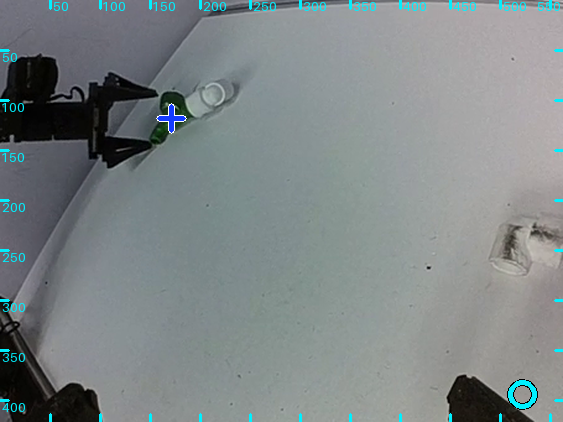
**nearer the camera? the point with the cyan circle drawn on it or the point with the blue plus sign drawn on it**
the point with the cyan circle drawn on it

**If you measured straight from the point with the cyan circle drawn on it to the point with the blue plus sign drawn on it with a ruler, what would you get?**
57 cm

